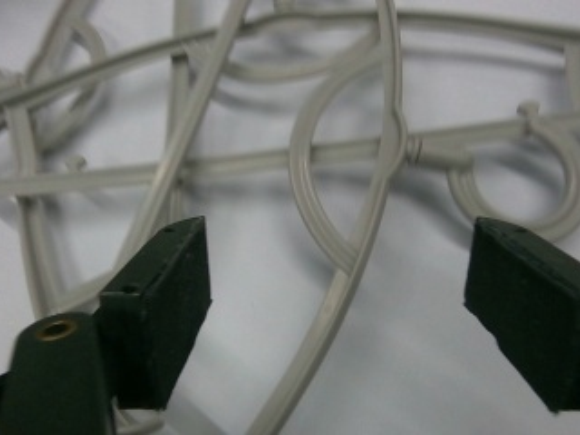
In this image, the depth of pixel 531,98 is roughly 0.210 m.
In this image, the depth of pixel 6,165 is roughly 0.234 m.
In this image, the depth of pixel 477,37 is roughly 0.237 m.
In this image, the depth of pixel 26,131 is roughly 0.221 m.
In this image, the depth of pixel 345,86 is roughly 0.216 m.
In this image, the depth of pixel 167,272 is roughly 0.075 m.
